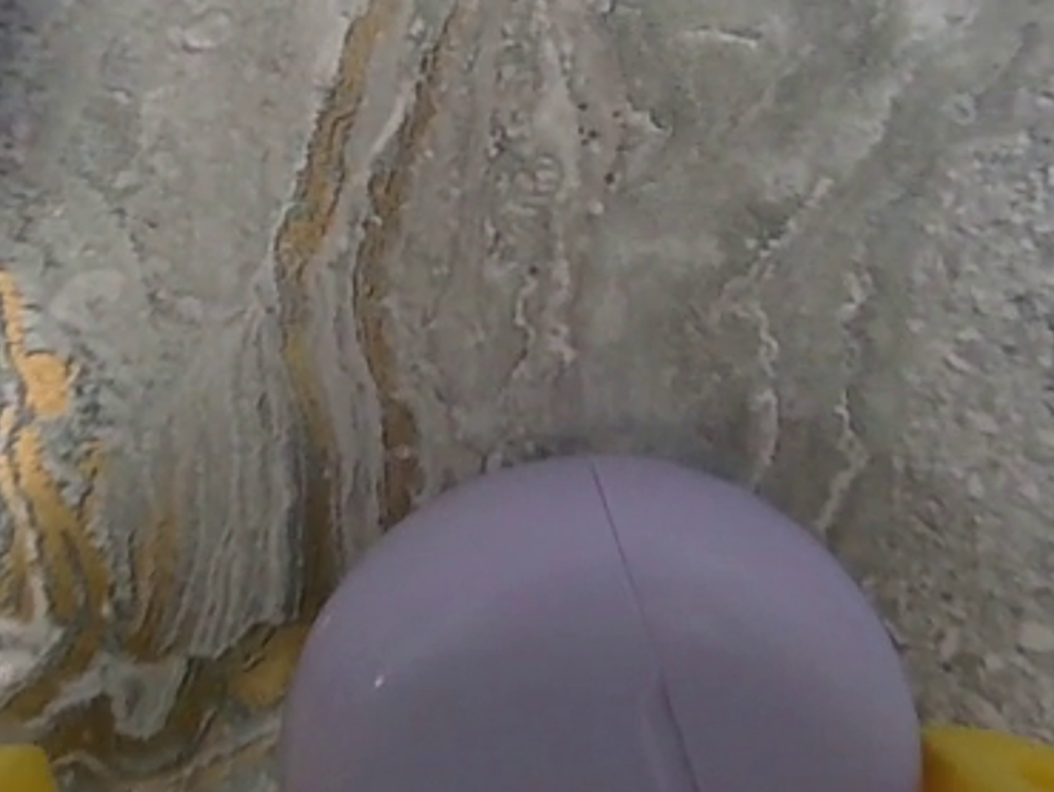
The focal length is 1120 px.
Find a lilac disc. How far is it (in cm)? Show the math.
Position in the image: (605, 722)
Edge pixels: (283, 753), (918, 753)
Apparent size = 918 - 283 = 635 px
Physical size ~ 4.8 cm
Depth = focal length * physical size / apparent size = 1120 * 4.8 / 635 = 8.5 cm
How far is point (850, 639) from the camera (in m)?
0.082
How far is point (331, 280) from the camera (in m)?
0.093
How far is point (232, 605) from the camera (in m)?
0.098
